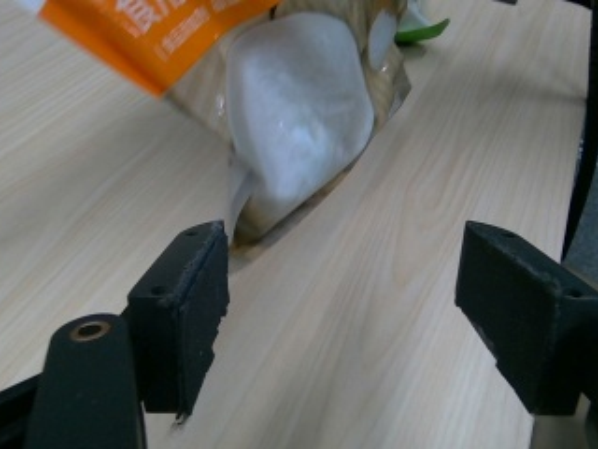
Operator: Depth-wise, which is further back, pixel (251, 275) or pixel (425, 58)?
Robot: pixel (425, 58)
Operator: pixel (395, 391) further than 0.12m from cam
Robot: yep
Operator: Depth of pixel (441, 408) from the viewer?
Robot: 0.159m
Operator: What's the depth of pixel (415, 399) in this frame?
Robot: 0.160m
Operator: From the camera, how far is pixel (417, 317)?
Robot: 0.181m
